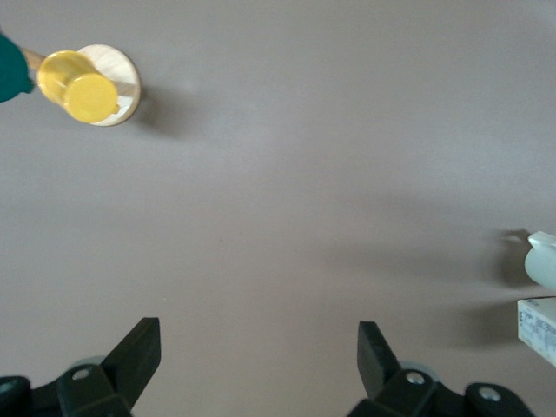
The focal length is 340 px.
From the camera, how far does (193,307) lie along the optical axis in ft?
2.018

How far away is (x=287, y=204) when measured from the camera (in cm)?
57.5

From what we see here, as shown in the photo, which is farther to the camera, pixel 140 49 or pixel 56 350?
pixel 56 350

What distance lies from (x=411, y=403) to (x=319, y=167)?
48.8 centimetres

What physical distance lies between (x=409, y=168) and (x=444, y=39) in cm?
20.4

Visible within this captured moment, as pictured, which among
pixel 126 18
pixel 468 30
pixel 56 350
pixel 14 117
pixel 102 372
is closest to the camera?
pixel 102 372

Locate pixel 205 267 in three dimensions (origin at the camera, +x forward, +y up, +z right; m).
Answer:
(0.602, -0.098, -0.135)

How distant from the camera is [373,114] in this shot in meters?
0.543

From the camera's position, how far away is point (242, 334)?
2.020ft

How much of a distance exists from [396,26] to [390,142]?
0.588 ft

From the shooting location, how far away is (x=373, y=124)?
1.790 ft

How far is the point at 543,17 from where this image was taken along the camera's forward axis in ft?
1.660

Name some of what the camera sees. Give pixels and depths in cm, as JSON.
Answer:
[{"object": "translucent yellow cup", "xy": [80, 85], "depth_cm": 41.0}, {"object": "milk", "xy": [538, 327], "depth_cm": 52.4}]

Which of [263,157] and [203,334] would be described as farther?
[203,334]

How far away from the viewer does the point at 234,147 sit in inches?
22.32

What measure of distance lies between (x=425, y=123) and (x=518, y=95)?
0.147m

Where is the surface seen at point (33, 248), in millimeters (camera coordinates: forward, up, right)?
(620, -67, -460)

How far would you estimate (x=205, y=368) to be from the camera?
63.2 cm
